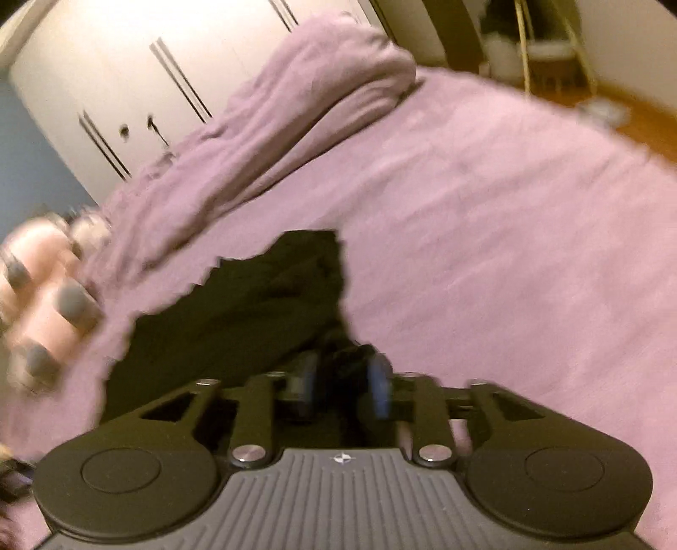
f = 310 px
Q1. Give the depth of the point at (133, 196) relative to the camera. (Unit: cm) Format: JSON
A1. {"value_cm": 80.8}

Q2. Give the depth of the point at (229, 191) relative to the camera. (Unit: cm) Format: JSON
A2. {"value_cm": 56.0}

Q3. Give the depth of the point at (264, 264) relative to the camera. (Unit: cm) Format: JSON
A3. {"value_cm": 34.1}

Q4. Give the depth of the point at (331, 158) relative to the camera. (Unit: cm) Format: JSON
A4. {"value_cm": 50.7}

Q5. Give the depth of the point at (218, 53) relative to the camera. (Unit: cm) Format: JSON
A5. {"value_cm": 150.5}

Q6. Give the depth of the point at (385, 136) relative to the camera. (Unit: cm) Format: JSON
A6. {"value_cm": 45.3}

